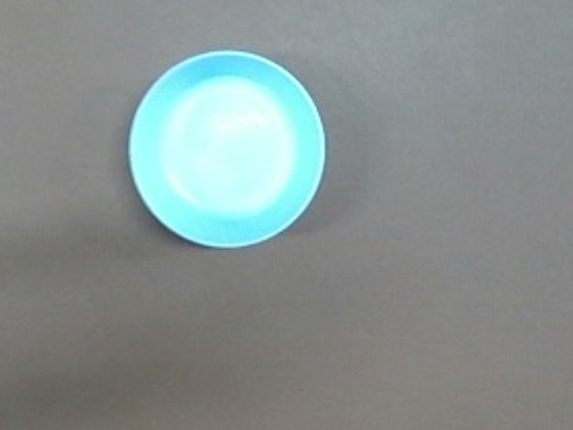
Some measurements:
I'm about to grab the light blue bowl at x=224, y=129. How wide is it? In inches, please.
4.9 inches
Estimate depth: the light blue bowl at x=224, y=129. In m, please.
0.526 metres
